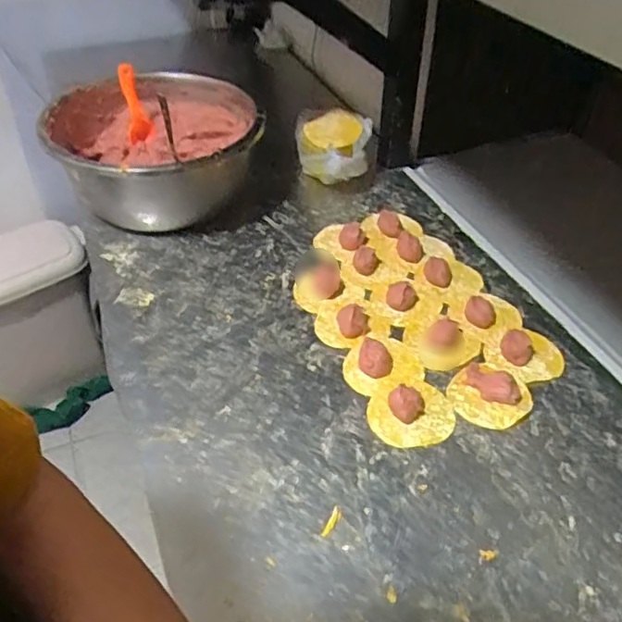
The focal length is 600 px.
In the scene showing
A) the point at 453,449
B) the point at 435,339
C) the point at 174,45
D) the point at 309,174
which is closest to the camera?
the point at 453,449

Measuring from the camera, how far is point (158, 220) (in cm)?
79.3

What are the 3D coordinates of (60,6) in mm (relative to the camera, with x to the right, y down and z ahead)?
(-477, -581, 1149)

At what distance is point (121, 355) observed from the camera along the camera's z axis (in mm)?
648

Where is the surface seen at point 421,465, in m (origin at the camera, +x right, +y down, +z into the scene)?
(0.102, 0.143, 0.558)

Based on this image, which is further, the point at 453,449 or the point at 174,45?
the point at 174,45

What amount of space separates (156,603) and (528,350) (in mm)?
465

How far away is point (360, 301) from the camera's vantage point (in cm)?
72.3

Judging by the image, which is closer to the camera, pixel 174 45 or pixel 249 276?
pixel 249 276

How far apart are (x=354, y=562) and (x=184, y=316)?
1.127 ft

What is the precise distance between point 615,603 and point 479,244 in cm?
46.5

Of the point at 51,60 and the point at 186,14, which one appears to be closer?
the point at 51,60

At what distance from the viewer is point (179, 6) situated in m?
1.40

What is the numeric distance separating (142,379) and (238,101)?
454 mm

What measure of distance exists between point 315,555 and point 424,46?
87.1cm

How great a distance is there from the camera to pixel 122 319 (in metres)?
0.69

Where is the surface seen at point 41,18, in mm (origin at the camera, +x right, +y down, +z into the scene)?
(-523, -567, 1168)

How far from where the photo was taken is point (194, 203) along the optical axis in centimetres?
78.4

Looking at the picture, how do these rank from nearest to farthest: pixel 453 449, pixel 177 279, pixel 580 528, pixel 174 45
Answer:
pixel 580 528
pixel 453 449
pixel 177 279
pixel 174 45

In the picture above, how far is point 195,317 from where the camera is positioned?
701 millimetres

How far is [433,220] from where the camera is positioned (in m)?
0.85

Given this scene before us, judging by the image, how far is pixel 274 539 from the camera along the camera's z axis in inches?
19.86
